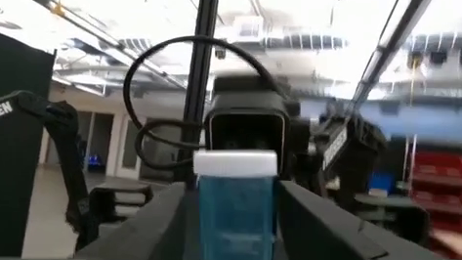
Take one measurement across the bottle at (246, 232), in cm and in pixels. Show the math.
Physical size ≈ 2.2 cm
Edge pixels: (199, 232), (273, 232)
Size in pixels = 273 − 199 = 74 px
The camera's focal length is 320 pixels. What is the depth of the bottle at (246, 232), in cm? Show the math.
Depth = focal length × physical size / size in pixels = 320 × 2.2 / 74 = 9.5 cm
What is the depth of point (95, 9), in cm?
317.9
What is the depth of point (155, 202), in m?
0.086
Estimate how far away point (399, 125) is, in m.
4.113
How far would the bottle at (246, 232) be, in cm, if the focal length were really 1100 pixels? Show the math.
Depth = focal length × physical size / size in pixels = 1100 × 2.2 / 74 = 32.7 cm
